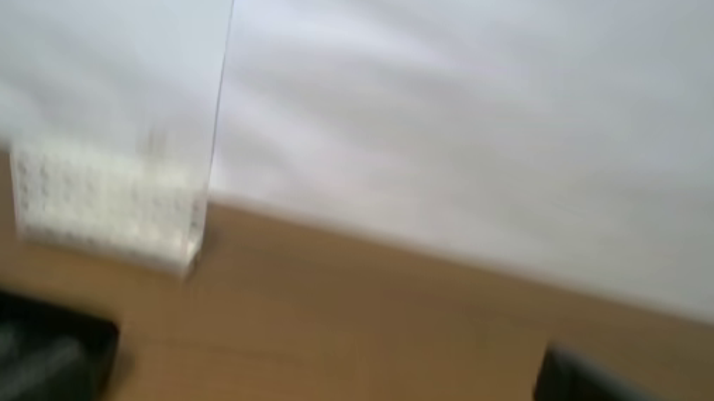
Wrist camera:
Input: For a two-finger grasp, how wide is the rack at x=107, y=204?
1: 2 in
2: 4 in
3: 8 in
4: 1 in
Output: 2
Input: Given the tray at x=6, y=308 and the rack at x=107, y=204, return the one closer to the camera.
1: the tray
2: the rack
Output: 1
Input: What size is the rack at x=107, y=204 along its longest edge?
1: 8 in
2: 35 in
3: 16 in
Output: 1
